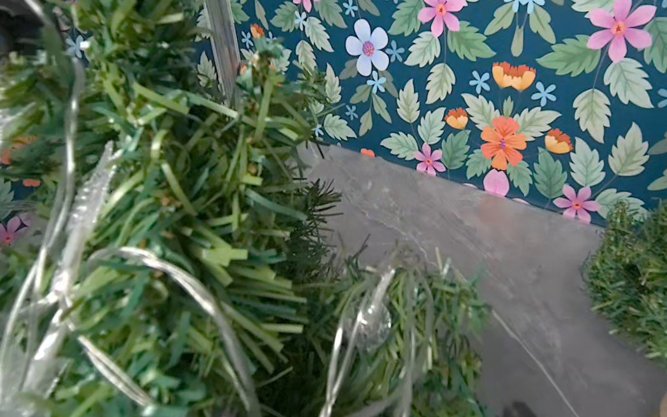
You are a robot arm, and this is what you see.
Input: What depth does the camera see pixel x=360, y=100 at? (Unit: inches) Just the number.
Output: 30.1
Input: Is pixel x=576, y=94 located more distant from the camera compared to pixel x=527, y=192? Write 1 for yes and 0 for no.
Output: 0
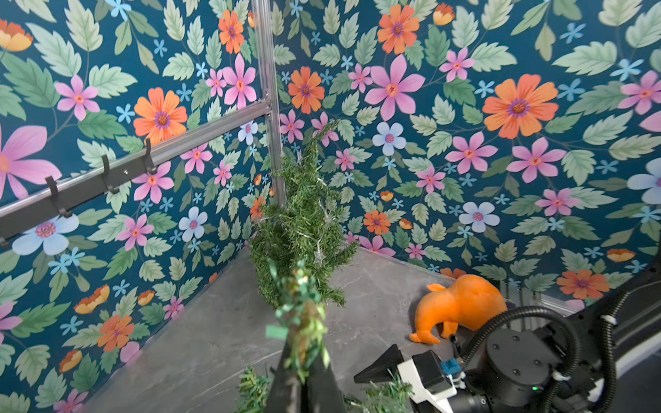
Input: What depth does the camera see pixel x=337, y=101 at? (Unit: inches) Just the number.
Output: 29.2
Input: Is pixel x=172, y=71 located more distant from the camera compared to pixel x=201, y=251? Write 1 for yes and 0 for no.
Output: 0
